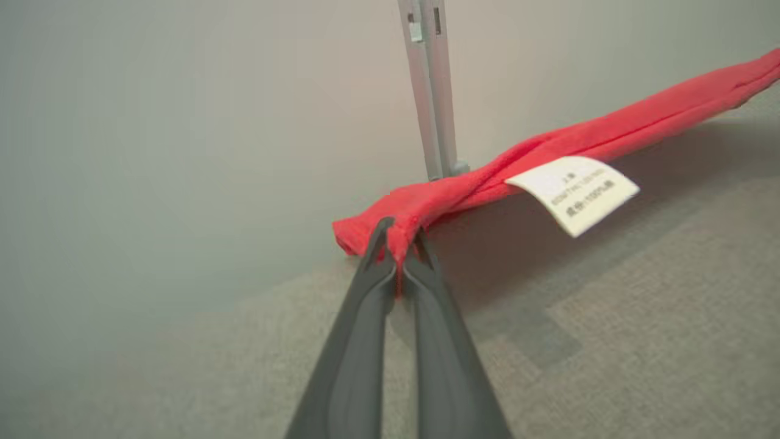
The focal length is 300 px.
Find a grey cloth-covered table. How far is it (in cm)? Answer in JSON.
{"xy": [640, 317], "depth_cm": 14.6}
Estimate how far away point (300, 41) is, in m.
0.38
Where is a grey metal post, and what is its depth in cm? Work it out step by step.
Position in the image: (433, 92)
Edges: (412, 90), (450, 84)
Span in pixels = √((450 - 412)² + (90 - 84)²) = 38 px
True span ≈ 6.4 cm
Depth = focal length · true span / span in pixels = 300 · 6.4 / 38 = 50.5 cm
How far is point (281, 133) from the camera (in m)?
0.43
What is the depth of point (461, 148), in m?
0.55
